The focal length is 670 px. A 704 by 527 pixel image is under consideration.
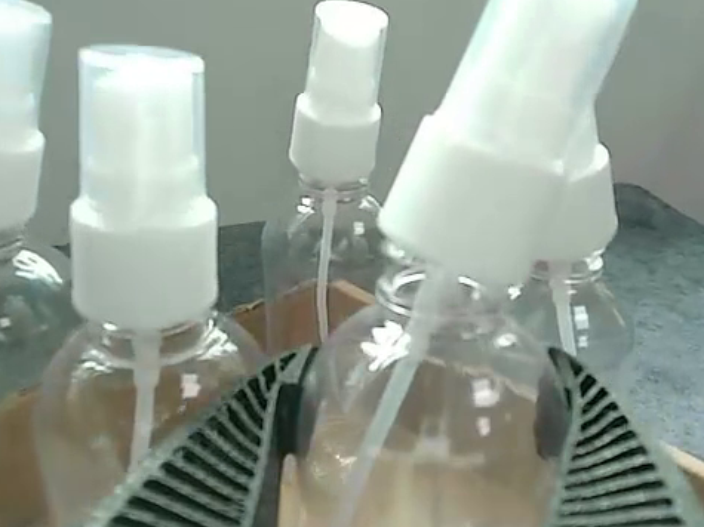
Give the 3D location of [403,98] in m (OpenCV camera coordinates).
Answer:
(0.033, -0.107, 0.426)

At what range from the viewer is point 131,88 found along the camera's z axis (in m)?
0.098

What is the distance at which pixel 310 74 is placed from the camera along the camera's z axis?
166mm

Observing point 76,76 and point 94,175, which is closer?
point 94,175

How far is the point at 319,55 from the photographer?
0.161 metres

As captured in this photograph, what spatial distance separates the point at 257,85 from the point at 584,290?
0.289 meters

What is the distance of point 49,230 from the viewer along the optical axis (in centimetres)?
38.1

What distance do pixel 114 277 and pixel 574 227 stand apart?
84 mm

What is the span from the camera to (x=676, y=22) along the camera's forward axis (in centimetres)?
47.8

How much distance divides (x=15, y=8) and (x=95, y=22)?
0.244 meters

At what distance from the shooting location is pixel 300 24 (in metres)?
0.382

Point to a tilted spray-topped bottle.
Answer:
[492, 191]

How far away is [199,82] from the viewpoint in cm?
10.1

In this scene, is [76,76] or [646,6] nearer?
[76,76]

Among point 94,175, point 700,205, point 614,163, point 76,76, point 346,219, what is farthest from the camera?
point 700,205

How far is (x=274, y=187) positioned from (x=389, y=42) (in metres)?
0.114

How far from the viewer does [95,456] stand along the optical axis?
0.386 feet

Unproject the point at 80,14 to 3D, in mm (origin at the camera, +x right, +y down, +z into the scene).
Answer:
(-136, -126, 341)
